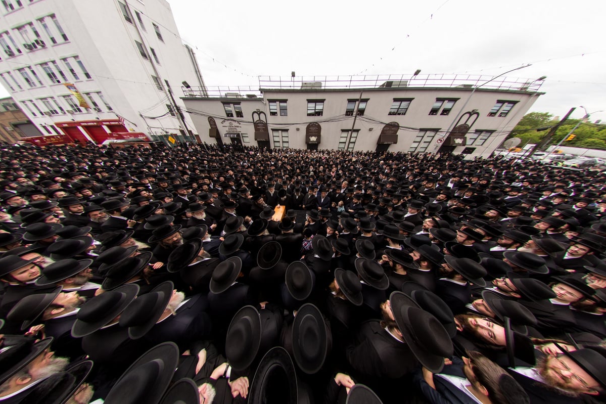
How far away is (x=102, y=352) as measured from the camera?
2014mm

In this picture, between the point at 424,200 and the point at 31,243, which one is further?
the point at 424,200

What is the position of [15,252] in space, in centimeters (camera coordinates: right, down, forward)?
(-527, 92, 301)

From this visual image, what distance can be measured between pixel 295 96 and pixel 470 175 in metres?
16.4

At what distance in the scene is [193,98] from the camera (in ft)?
62.2

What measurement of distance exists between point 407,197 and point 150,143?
26.1 meters

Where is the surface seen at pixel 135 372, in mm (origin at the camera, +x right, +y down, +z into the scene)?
(-1558, 1576, 1532)

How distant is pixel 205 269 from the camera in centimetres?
310

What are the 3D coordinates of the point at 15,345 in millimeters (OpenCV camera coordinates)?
(-3229, 1597, 1847)

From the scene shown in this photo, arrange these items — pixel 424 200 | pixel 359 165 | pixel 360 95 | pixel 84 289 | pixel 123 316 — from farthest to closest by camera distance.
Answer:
pixel 360 95
pixel 359 165
pixel 424 200
pixel 84 289
pixel 123 316

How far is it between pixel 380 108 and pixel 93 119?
33472mm

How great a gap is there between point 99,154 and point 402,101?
28799 millimetres

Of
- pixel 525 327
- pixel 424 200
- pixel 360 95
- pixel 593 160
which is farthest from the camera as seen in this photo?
pixel 593 160

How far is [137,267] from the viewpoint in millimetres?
2807

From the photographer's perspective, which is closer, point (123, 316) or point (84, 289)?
point (123, 316)

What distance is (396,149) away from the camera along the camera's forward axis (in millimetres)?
19073

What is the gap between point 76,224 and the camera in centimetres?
486

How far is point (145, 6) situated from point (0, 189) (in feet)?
107

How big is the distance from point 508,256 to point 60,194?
13.5 meters

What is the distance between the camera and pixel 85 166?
11304 millimetres

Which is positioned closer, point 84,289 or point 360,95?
point 84,289

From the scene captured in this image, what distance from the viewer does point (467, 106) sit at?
17602 millimetres

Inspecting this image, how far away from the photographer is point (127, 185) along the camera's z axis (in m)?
7.32
